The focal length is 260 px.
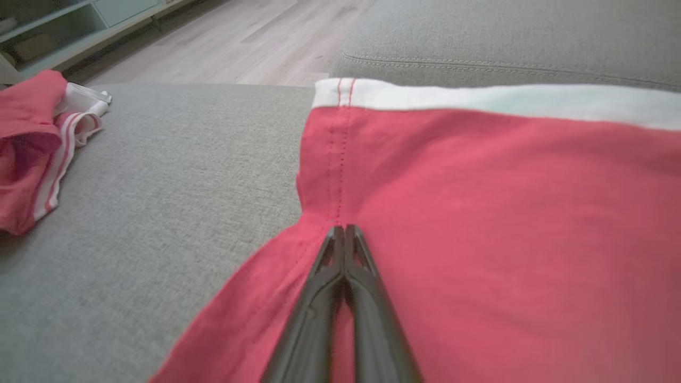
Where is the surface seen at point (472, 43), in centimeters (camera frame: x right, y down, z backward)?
(15.9, -20.5, -31.2)

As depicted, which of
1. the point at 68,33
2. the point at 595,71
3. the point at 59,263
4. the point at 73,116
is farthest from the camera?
the point at 68,33

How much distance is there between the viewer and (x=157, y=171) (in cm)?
17.2

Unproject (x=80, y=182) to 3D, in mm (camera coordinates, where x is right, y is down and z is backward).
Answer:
(-184, -22, -179)

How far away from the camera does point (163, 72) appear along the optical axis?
1345mm

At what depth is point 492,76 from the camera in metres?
0.302

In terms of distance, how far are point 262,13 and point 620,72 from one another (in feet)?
6.844

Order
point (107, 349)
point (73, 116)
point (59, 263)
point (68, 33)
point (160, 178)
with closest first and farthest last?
point (107, 349) < point (59, 263) < point (160, 178) < point (73, 116) < point (68, 33)

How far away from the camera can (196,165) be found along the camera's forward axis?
172 mm

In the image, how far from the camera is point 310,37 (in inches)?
52.65

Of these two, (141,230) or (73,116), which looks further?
(73,116)

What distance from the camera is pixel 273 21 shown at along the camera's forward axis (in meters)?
1.595

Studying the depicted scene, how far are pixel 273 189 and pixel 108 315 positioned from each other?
94 mm

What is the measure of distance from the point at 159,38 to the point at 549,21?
7.499ft

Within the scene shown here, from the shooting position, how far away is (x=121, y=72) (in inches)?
57.57

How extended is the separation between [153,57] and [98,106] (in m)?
1.747

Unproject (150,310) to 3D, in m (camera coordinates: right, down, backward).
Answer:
(-0.081, 0.042, -0.109)

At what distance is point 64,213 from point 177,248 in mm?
101

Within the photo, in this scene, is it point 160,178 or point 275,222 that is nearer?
point 275,222

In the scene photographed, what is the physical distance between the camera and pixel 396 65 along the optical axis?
340mm

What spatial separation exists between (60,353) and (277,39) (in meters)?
1.632

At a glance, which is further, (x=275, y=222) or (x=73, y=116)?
(x=73, y=116)

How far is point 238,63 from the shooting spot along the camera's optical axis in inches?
49.68
